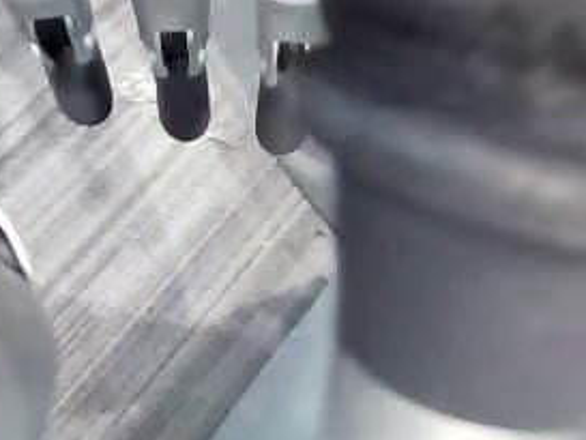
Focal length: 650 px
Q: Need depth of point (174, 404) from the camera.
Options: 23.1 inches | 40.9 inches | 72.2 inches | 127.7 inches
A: 23.1 inches
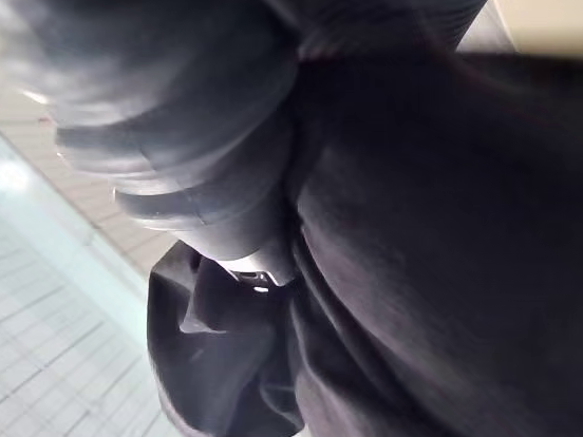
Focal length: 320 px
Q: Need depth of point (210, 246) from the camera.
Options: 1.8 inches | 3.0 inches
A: 3.0 inches
